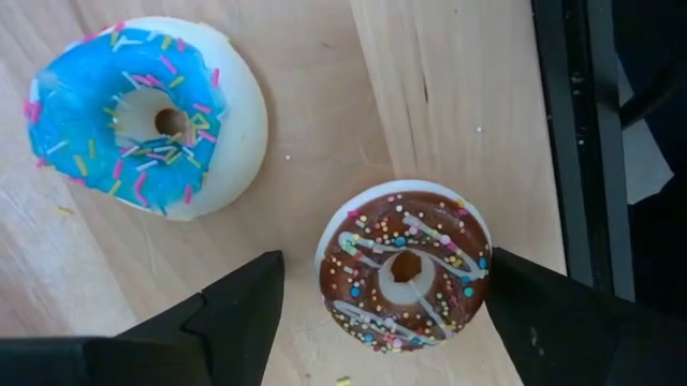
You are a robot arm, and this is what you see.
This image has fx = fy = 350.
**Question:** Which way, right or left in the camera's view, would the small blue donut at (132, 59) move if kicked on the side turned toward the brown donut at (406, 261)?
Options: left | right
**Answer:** left

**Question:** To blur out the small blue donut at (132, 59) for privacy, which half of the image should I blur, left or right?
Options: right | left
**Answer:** left

